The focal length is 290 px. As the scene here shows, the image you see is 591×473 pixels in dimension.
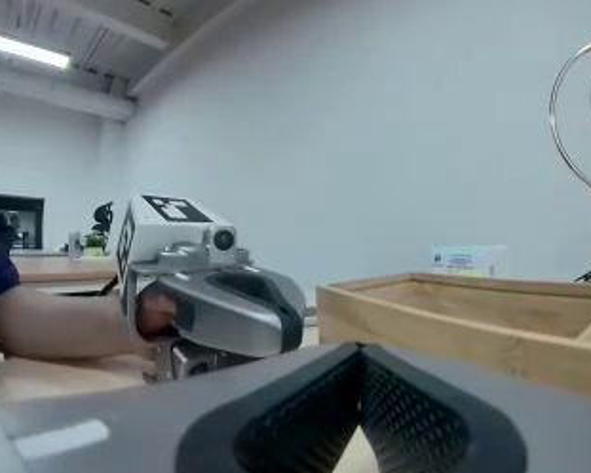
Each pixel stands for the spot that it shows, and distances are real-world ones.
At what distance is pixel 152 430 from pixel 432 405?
70 mm

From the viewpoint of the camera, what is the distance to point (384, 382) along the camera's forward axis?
0.092 m

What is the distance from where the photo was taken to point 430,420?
0.228 feet

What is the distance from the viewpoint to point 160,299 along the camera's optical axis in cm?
21.6

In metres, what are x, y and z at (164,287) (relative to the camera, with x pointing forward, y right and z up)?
(0.200, -0.092, -0.036)

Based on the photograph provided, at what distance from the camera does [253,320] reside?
0.527ft

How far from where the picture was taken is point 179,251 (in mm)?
233

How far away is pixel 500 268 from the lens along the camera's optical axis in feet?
1.346

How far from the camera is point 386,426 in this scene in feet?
0.293

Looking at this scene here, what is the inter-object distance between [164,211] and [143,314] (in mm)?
88

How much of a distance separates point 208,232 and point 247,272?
0.054m

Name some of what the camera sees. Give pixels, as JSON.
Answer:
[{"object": "box", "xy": [489, 331]}]

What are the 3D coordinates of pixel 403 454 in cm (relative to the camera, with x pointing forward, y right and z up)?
(8.1, 3.2, -7.5)

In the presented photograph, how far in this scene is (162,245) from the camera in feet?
0.778
